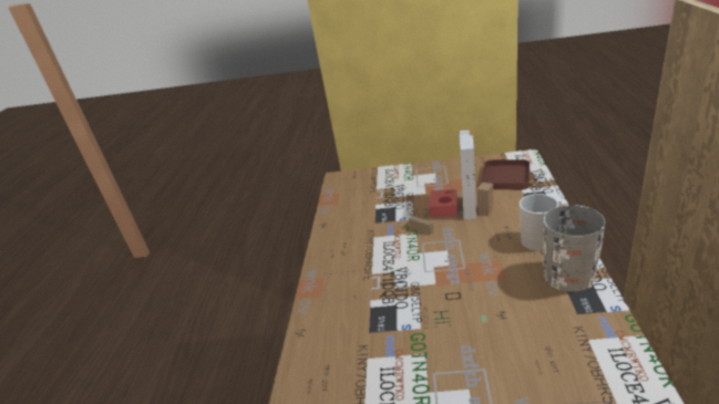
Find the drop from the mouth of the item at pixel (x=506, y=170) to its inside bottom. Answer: 15 millimetres
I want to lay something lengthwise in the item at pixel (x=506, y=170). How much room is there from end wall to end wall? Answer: 108 millimetres
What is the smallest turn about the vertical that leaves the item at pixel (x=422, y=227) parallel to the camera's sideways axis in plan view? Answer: 42°
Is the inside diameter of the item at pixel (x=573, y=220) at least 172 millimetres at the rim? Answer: no
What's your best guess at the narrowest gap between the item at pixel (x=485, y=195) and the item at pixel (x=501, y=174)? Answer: 72 millimetres
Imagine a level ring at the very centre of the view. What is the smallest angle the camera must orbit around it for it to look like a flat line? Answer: 29°
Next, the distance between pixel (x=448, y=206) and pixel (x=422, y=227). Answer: 73 millimetres
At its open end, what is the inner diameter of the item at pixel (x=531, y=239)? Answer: 59 millimetres
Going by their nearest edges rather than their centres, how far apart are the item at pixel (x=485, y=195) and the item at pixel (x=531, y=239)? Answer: 90 millimetres
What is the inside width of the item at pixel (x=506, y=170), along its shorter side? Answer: 96 millimetres
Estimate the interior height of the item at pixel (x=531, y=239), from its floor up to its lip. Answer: 72 millimetres
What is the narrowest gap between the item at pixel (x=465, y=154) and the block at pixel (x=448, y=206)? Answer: 12 millimetres
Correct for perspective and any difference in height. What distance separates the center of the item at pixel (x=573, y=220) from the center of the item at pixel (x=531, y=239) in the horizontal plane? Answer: 105 millimetres
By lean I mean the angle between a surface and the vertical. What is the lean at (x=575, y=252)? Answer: 2°
